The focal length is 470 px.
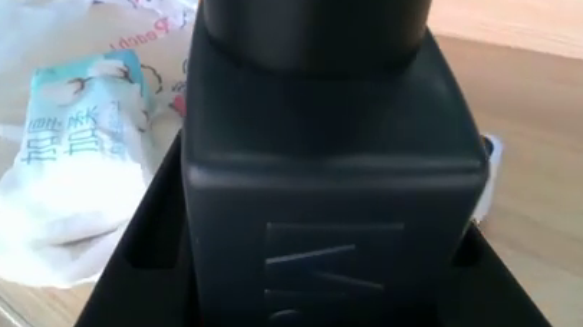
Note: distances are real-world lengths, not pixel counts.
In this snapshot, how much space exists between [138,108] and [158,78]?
118mm

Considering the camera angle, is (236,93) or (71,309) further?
(71,309)

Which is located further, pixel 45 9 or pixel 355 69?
pixel 45 9

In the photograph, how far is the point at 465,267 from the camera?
8.6 centimetres

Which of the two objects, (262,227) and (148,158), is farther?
(148,158)

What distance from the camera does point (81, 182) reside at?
11.64 inches

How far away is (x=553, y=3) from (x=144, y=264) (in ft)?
1.692

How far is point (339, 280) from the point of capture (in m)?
0.071

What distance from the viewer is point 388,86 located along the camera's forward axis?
67 millimetres

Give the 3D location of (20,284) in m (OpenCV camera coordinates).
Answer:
(-0.175, 0.079, 0.292)

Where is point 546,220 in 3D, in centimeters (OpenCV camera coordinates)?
(18.3, 4.0, 35.3)

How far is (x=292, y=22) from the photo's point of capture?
6.1cm

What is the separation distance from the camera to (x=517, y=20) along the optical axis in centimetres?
50.0

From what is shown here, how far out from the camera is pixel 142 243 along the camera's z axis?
84 millimetres

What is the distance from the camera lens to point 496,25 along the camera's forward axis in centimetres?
51.3

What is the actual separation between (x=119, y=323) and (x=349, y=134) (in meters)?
0.044

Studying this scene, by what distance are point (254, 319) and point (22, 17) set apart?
1.426ft

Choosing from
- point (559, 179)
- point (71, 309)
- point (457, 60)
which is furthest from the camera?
point (457, 60)

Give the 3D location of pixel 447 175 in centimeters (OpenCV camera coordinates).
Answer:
(1.9, 0.1, 5.9)

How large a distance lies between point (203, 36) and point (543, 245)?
32.9 cm

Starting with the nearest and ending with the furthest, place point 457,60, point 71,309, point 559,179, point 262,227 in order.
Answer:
point 262,227, point 71,309, point 559,179, point 457,60

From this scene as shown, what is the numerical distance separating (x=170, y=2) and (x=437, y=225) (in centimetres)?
43.0

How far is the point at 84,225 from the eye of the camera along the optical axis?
29.7cm
